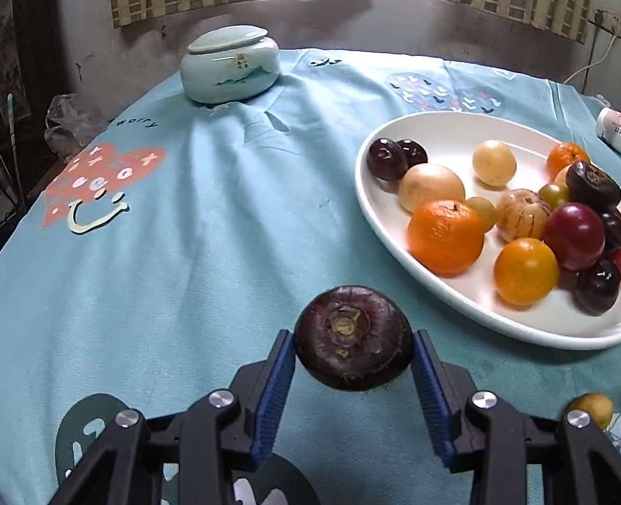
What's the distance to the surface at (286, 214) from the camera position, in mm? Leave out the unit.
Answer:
228
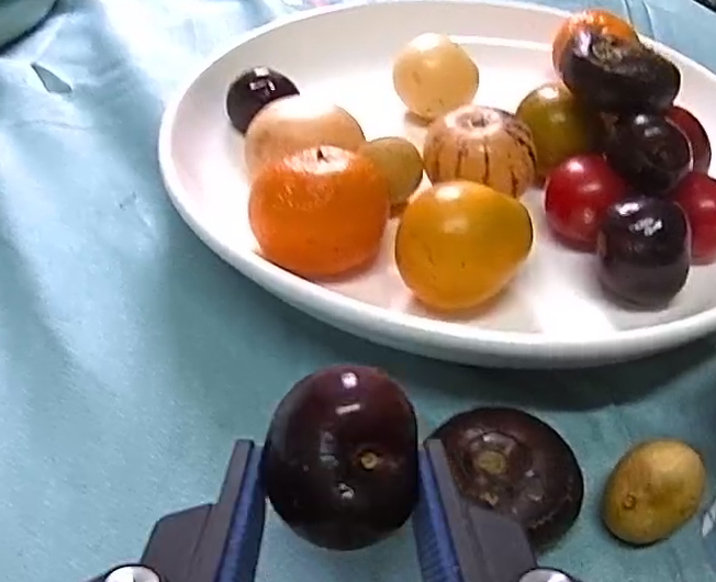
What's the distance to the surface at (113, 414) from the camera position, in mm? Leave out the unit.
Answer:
191
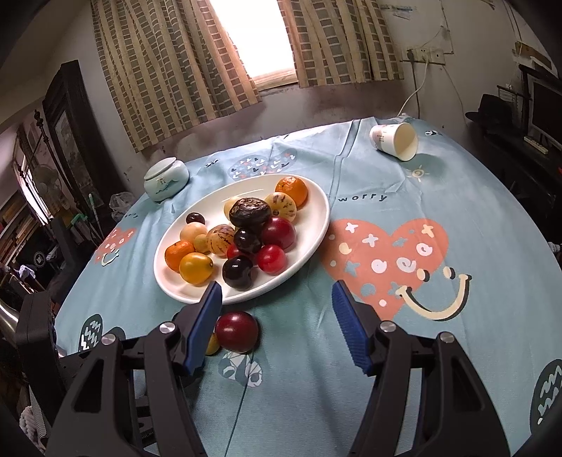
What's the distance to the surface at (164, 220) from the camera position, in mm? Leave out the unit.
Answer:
423
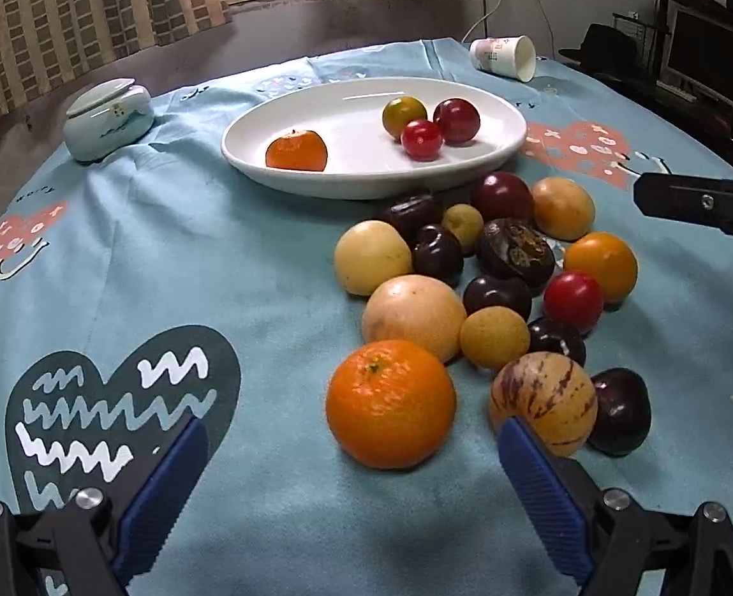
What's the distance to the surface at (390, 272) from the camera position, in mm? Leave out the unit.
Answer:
185
